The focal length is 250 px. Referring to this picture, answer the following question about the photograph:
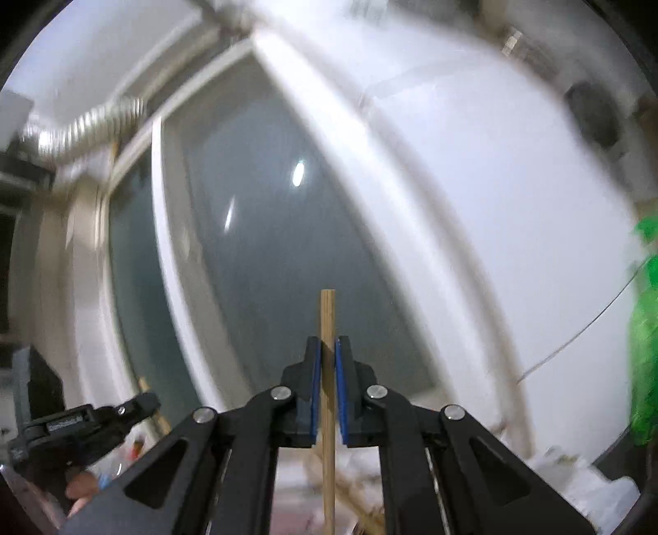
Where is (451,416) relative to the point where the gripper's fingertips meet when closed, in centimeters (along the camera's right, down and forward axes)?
(3.9, 0.8, -6.5)

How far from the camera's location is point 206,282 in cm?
40.2

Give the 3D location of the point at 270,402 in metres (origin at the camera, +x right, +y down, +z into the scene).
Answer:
(-0.019, 0.041, 0.074)

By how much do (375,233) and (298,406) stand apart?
0.924ft

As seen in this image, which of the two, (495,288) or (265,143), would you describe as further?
(265,143)

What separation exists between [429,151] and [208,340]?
0.41m

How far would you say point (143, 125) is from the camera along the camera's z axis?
2.048 feet

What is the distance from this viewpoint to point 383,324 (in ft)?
1.02

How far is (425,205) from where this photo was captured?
0.29 m

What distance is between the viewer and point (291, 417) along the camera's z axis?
7.2cm

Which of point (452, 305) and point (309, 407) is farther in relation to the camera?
point (452, 305)

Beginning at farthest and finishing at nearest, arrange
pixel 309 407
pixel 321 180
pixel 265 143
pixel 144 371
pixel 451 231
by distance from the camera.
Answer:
pixel 144 371, pixel 265 143, pixel 321 180, pixel 451 231, pixel 309 407

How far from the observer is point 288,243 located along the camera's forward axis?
361mm

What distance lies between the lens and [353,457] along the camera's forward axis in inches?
11.08

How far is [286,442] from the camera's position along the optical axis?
66 mm

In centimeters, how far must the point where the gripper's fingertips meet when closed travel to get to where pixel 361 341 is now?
19.7

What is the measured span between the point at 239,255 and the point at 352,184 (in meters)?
0.21

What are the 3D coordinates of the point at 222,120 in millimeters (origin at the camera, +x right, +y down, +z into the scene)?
(-243, -365, 465)

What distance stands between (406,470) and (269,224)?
36.8 centimetres

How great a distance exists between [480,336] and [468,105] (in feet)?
0.88

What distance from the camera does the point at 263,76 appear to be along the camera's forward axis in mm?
455

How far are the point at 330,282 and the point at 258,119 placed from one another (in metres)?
0.37

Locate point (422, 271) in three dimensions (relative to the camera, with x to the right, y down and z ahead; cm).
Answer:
(11.2, -0.7, 28.1)

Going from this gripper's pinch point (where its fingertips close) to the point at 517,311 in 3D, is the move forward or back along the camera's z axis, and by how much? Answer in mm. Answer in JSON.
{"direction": "forward", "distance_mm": 40}

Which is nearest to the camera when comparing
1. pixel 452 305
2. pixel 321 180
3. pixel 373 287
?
pixel 452 305

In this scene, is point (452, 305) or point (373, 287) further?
point (373, 287)

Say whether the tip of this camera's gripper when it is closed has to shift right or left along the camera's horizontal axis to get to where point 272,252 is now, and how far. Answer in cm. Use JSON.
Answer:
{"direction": "left", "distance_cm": 8.2}
